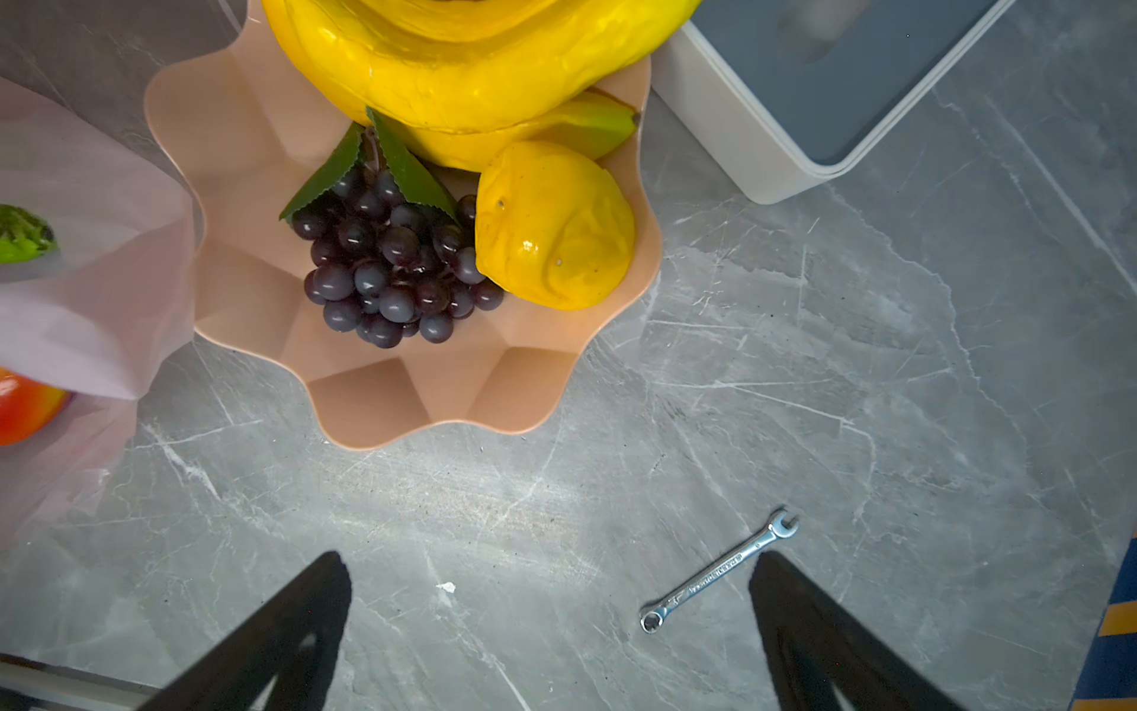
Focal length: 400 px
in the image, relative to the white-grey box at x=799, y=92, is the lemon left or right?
left

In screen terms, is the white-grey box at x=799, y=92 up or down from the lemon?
up

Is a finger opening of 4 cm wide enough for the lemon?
no

